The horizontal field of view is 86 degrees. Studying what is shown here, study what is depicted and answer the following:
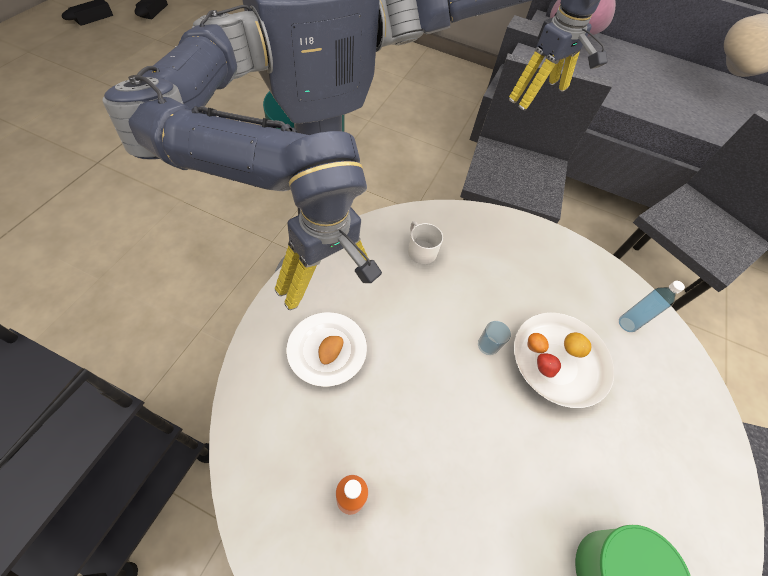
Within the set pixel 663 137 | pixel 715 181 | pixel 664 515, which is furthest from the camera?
pixel 663 137

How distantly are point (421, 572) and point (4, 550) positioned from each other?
0.882 meters

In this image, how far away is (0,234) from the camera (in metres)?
2.117

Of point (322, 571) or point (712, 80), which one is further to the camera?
point (712, 80)

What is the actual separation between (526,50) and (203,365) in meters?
2.390

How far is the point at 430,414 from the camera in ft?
3.541

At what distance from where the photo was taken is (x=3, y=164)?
2.360m

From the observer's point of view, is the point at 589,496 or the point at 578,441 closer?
the point at 589,496

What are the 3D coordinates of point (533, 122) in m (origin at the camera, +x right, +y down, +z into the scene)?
(0.714, -0.791, 1.966)

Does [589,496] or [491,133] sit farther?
[491,133]

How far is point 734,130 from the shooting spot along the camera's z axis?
82.62 inches

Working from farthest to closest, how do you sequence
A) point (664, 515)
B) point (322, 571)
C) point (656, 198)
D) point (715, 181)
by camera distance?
point (656, 198) > point (715, 181) > point (664, 515) > point (322, 571)

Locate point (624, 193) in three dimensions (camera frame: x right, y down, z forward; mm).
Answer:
(1395, -548, 2386)

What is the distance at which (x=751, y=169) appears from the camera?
1823mm

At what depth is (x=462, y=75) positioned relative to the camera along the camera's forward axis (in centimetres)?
324.0

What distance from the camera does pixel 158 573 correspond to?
1453 millimetres

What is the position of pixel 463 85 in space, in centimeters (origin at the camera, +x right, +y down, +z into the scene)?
(61.3, -156.0, 317.0)

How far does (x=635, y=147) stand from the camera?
2180 mm

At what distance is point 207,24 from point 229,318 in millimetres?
1360

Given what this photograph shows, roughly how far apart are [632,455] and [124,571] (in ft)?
5.441

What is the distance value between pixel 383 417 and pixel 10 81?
11.304 ft

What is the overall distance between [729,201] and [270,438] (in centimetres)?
227.1

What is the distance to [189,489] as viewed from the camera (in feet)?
5.236
